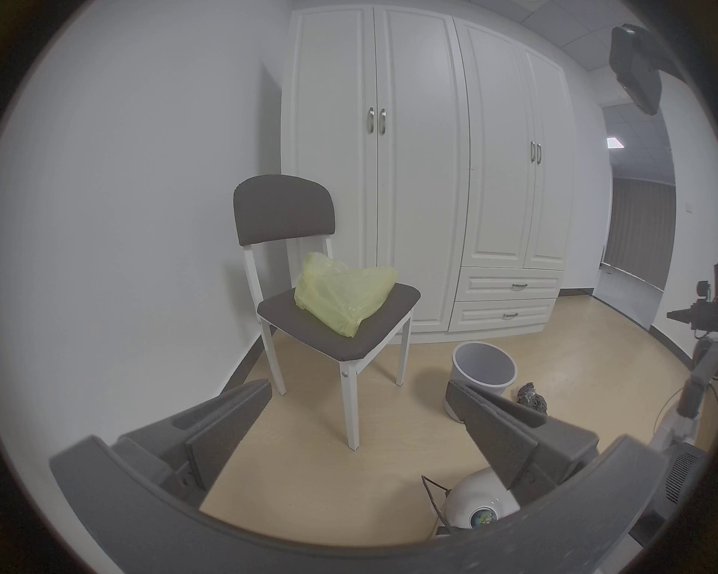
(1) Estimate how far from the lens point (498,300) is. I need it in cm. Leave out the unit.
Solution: 90.6
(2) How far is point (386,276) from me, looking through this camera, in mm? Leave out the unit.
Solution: 574
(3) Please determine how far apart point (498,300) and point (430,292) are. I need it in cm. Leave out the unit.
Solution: 41.2
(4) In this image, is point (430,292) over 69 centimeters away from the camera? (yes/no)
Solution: Yes
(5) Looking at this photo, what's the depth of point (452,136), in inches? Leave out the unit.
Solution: 24.8
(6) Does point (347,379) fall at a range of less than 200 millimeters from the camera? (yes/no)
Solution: No
